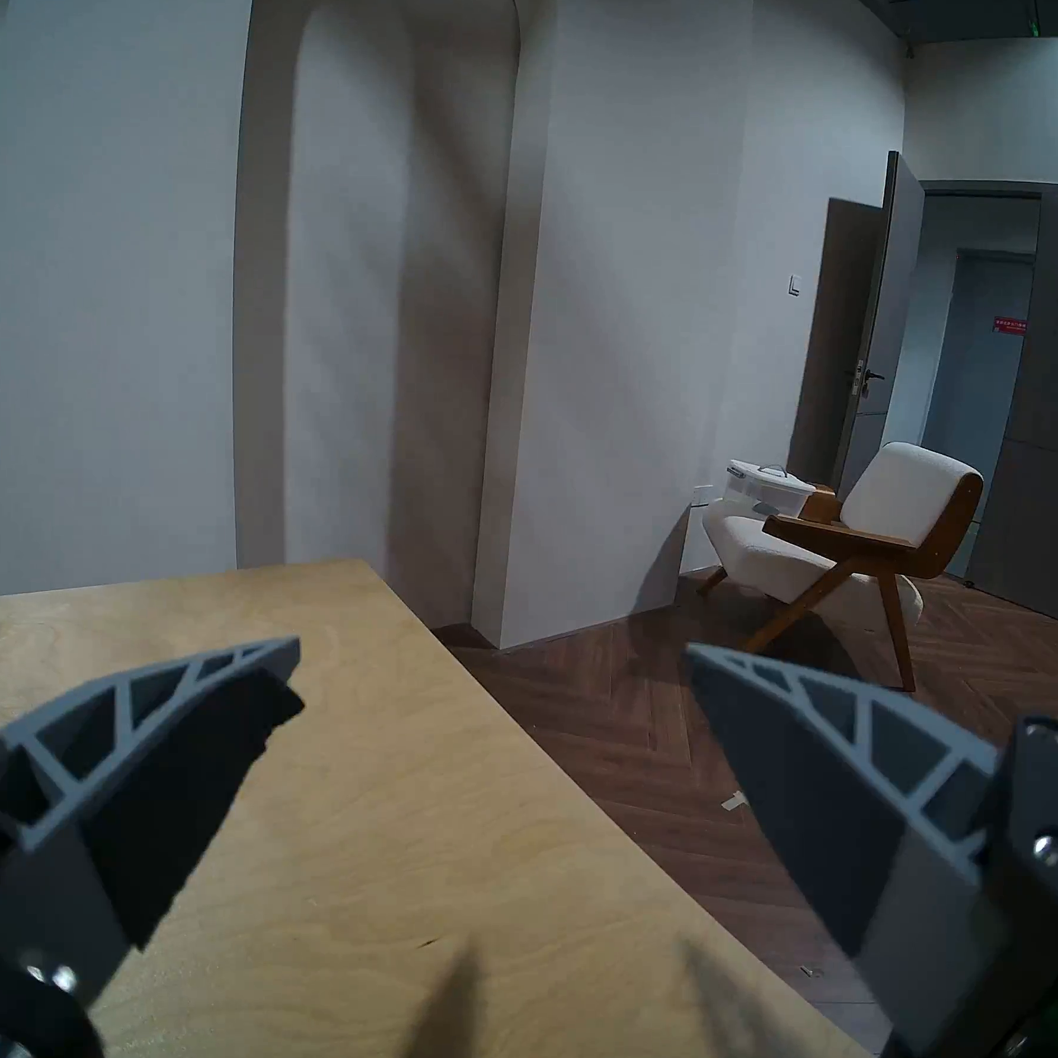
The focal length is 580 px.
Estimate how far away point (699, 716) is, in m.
1.631
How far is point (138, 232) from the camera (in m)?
1.054
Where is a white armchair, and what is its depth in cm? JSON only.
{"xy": [845, 558], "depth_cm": 166.2}
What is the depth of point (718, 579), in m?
2.475
